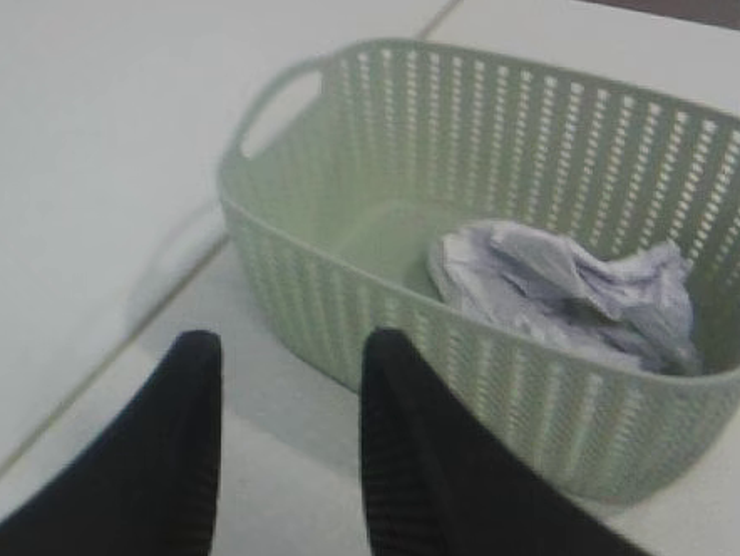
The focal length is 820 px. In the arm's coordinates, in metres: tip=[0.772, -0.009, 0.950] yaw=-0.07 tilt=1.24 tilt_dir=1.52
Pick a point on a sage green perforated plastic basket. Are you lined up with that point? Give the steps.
Sage green perforated plastic basket: at (494, 372)
Spot straight below the gripper: below the picture
Error right in the picture ≈ 0.060 m
Error up in the picture ≈ 0.096 m
Picture right, in the arm's axes = (cos(yaw), sin(yaw)) = (cos(-0.07), sin(-0.07)) = (0.998, -0.070)
Picture up, in the arm's axes = (-sin(yaw), cos(yaw)) = (0.070, 0.998)
Move = error right × picture right + error up × picture up = 0.060 × (0.998, -0.070) + 0.096 × (0.070, 0.998) = (0.067, 0.092) m
Target = tip + move = (0.772, -0.009) + (0.067, 0.092) = (0.839, 0.083) m
Distance to move = √(0.067² + 0.092²) = 0.114 m
Lined up (within 0.02 m)? 0.114 ≥ 0.02, so no
